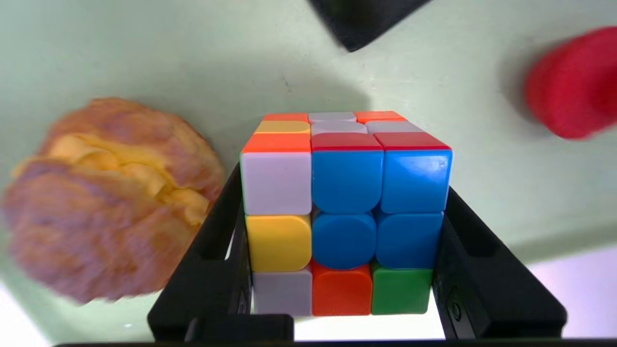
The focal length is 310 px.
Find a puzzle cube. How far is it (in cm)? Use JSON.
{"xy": [343, 232], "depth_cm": 9.6}
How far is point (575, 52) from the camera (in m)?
0.121
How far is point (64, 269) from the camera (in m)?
0.097
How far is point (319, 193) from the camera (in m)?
0.091
